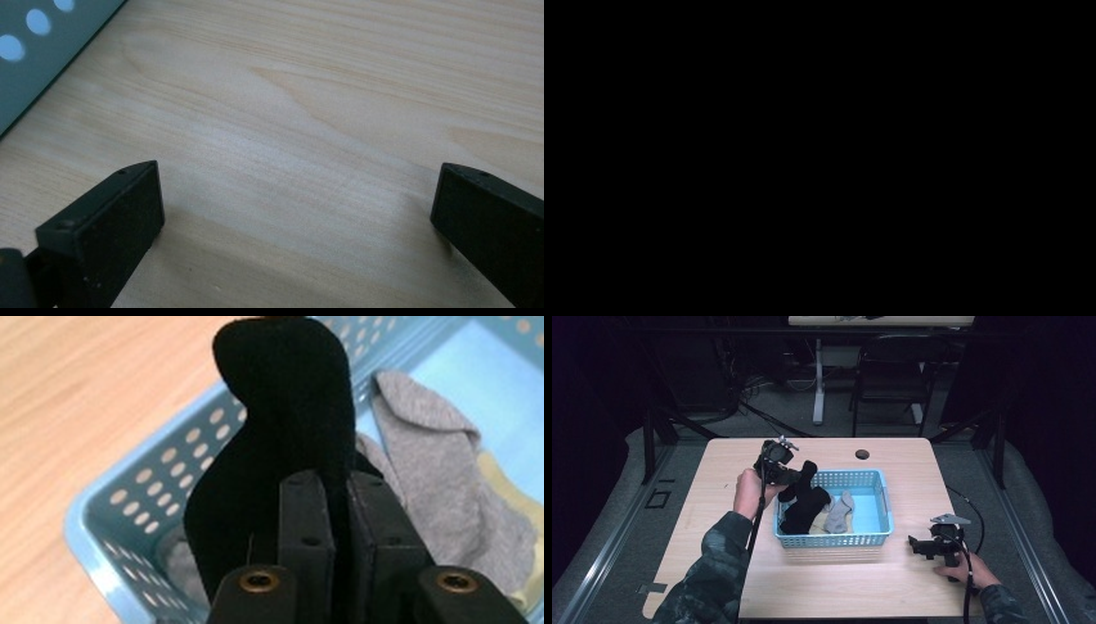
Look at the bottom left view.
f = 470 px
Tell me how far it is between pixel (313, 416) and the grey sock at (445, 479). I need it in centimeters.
17.2 centimeters
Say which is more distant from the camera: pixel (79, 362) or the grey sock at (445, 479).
pixel (79, 362)
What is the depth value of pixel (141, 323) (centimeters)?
34.9 centimeters
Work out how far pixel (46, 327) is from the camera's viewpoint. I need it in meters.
0.353 meters
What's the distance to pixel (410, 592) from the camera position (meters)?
0.082 meters
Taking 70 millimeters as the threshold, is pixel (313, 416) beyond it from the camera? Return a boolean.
true
